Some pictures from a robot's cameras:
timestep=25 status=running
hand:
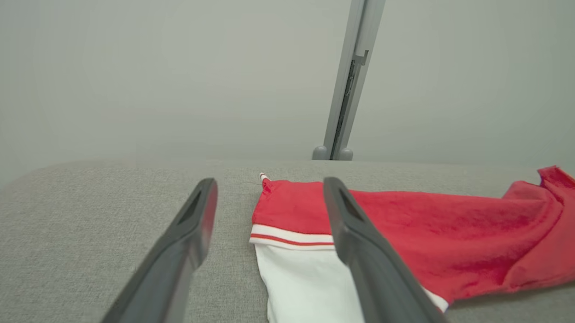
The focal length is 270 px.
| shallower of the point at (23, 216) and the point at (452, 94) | point at (23, 216) |
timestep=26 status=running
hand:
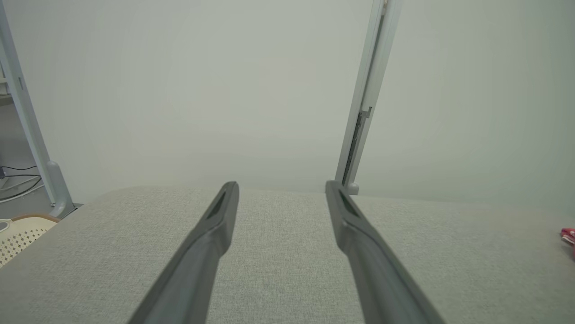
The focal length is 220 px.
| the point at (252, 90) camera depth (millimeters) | 650 |
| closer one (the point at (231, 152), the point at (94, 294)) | point at (94, 294) |
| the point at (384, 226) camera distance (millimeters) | 356 |
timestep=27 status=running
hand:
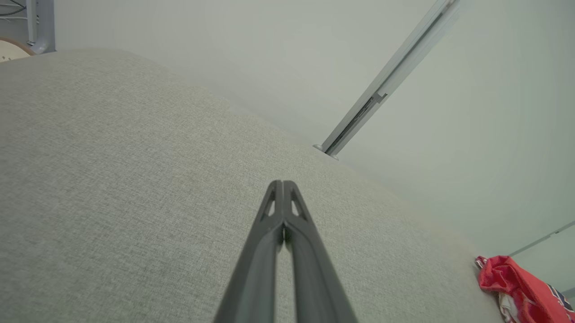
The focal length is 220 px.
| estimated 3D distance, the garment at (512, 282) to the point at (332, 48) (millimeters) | 685 |
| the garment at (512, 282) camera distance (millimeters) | 382 |
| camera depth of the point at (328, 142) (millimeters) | 820 |
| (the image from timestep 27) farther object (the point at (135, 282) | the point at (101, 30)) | point at (101, 30) |
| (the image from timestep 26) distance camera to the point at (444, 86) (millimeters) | 648 |
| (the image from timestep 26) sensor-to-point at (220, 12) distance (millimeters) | 561 |
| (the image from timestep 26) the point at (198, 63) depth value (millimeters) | 611 |
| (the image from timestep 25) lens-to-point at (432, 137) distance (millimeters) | 798 |
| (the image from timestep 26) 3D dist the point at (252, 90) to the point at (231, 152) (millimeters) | 209 |
